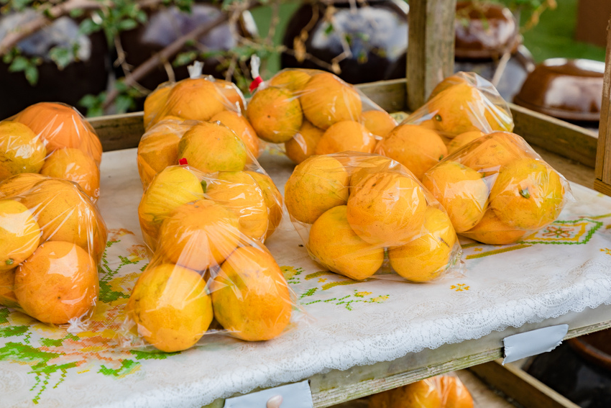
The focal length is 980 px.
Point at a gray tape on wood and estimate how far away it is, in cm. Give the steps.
Position in the image: (533, 342)
Endpoints: (505, 352), (568, 328)
Size in pixels = √((568 − 505)² + (352 − 328)²) = 67 px
Actual size ≈ 6.1 cm
Depth = focal length × actual size / size in pixels = 980 × 6.1 / 67 = 89.2 cm
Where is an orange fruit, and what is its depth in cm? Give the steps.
Position in the image: (251, 295)
Endpoints: (239, 247), (262, 340)
Size in pixels = √((262 − 239)² + (340 − 247)²) = 96 px
Actual size ≈ 7.7 cm
Depth = focal length × actual size / size in pixels = 980 × 7.7 / 96 = 78.6 cm
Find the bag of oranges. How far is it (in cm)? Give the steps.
Position in the image: (205, 263)
Endpoints: (195, 343), (208, 173)
Size in pixels = √((208 − 195)² + (343 − 173)²) = 170 px
Actual size ≈ 13.9 cm
Depth = focal length × actual size / size in pixels = 980 × 13.9 / 170 = 80.1 cm
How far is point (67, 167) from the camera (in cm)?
99.0
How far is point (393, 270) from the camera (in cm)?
90.3
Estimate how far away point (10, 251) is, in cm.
81.3
